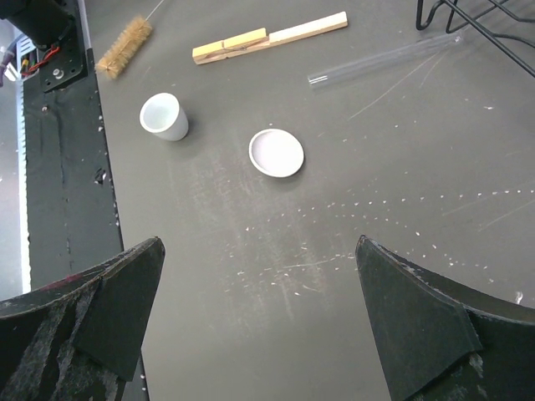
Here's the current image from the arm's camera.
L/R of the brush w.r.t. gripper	left
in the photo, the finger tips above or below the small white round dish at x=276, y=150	below
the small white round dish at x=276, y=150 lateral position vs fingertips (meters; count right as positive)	0.013
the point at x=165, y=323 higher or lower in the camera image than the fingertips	lower
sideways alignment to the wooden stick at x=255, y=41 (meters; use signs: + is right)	-0.009
